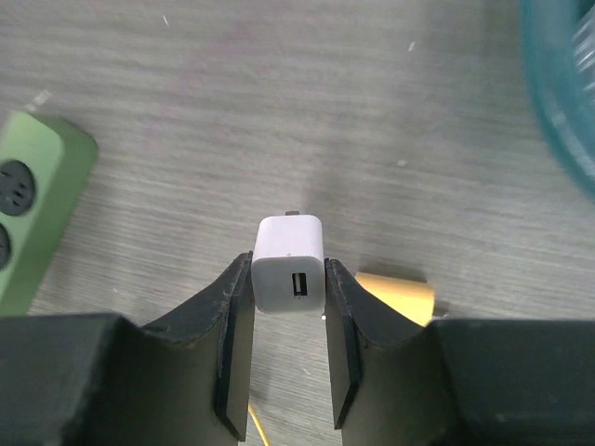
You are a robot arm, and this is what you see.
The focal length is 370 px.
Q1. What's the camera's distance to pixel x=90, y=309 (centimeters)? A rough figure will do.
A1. The depth is 26 cm.

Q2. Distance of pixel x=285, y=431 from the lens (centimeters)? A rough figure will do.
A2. Its depth is about 24 cm.

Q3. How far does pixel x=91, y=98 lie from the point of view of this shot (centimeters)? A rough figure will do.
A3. 25 cm or so.

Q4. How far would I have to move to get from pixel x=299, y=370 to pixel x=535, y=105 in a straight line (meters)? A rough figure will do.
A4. Around 0.20 m, point to point.

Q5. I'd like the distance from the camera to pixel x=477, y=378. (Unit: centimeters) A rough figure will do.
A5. I'd estimate 3 cm.

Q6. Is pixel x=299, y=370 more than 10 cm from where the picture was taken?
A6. yes

